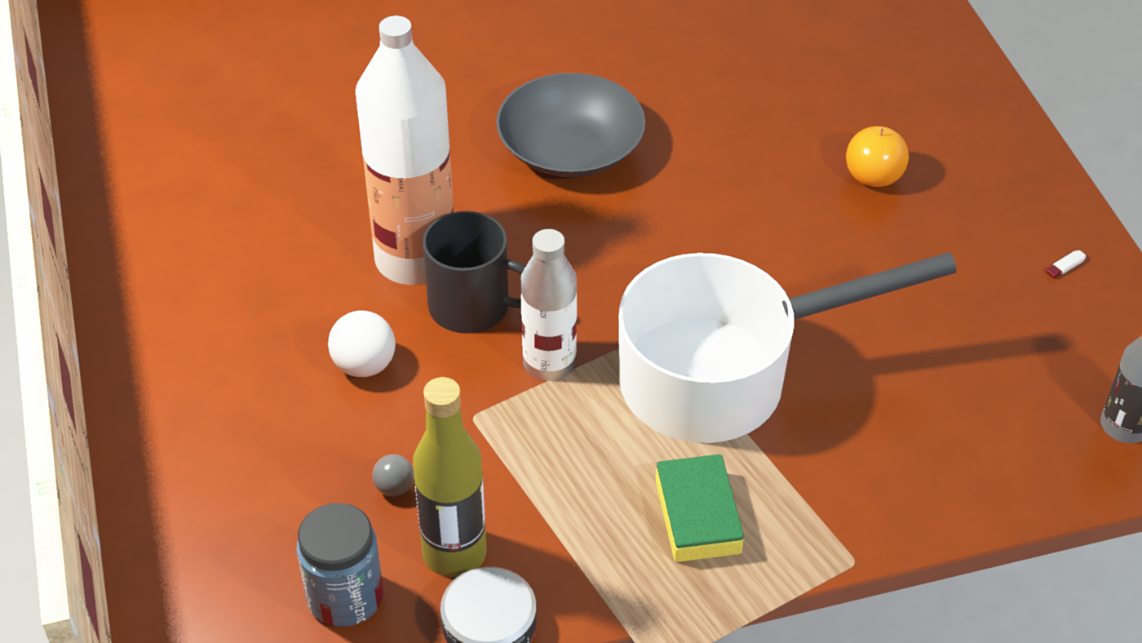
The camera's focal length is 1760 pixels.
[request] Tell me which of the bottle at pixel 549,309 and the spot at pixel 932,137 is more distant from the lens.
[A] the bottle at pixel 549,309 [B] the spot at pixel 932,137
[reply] B
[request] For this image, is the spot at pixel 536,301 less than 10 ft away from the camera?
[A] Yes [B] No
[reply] A
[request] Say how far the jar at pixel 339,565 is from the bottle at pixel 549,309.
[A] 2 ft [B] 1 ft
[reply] B
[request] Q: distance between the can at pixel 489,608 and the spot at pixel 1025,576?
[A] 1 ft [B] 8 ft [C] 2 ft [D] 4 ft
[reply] D
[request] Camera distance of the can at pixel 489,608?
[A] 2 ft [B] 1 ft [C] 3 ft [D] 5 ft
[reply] D
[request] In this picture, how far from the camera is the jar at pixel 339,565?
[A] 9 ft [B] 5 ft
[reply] B
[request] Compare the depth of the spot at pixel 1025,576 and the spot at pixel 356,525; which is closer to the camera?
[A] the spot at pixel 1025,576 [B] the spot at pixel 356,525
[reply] B
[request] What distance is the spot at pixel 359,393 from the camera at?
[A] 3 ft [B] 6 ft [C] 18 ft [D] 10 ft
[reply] B
